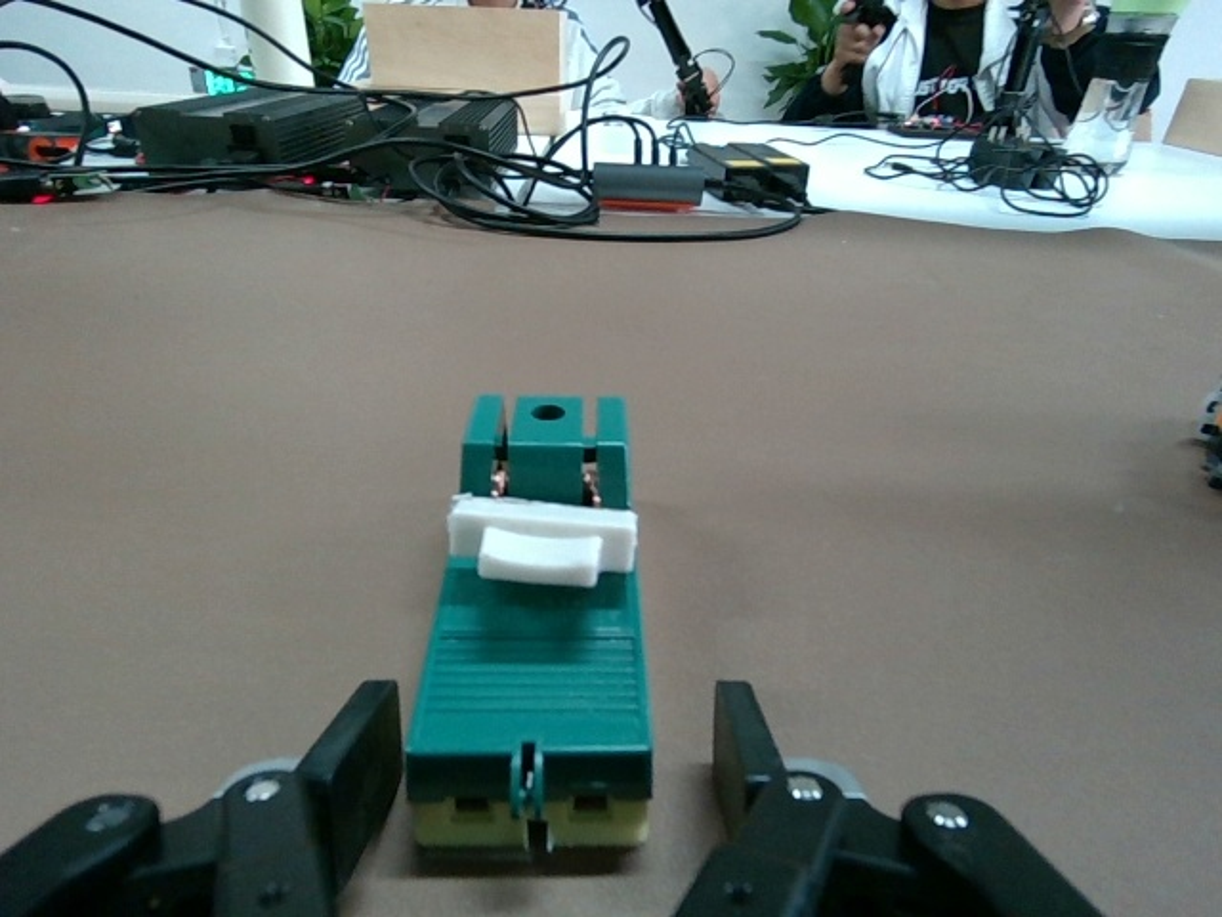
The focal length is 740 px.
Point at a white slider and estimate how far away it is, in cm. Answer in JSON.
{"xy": [524, 539], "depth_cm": 14.8}
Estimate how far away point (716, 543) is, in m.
0.23
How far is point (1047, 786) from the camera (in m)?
0.16
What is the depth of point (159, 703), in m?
0.17
